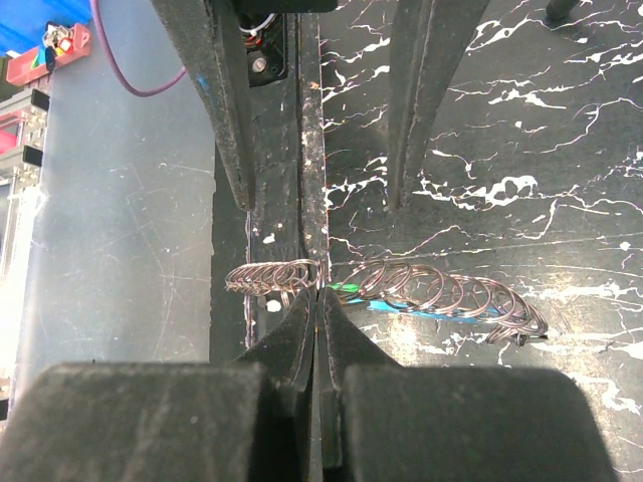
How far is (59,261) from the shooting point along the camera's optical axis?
24.01 inches

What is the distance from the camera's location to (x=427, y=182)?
1.270 ft

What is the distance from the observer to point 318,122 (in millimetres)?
455

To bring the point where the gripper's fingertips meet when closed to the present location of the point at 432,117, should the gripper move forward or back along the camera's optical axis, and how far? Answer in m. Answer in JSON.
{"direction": "back", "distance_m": 0.029}

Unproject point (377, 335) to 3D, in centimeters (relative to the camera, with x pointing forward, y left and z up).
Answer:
(38.0, -5.3, -8.8)

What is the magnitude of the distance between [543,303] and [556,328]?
2.2cm

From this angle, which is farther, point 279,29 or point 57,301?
point 57,301

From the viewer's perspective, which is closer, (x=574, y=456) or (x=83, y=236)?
(x=574, y=456)

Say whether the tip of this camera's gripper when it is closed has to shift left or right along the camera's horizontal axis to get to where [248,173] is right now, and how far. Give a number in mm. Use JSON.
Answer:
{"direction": "left", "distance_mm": 24}

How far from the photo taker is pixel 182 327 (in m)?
0.482

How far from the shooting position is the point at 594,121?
0.336 meters

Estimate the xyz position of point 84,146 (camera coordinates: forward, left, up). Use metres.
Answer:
(0.636, 0.387, 0.161)

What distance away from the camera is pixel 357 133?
0.430 metres

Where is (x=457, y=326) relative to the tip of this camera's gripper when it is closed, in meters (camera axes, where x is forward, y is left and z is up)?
(0.203, -0.123, -0.054)

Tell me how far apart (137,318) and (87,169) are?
0.275m

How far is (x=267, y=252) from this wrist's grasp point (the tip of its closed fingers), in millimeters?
309

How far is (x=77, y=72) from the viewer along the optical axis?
684 mm

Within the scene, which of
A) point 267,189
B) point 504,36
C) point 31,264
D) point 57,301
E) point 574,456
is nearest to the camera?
point 574,456

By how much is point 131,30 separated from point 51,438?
0.773 metres

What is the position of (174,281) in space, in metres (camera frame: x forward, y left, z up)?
(0.502, 0.188, -0.047)

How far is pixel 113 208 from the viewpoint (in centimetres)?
57.8

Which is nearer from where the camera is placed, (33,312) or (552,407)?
(552,407)

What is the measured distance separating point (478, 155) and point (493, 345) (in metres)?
0.175

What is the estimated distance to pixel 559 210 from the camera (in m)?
0.335

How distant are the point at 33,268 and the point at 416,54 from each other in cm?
73.0

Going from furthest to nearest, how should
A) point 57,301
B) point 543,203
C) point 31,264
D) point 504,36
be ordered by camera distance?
point 31,264, point 57,301, point 504,36, point 543,203

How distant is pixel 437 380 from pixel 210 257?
1.553 ft
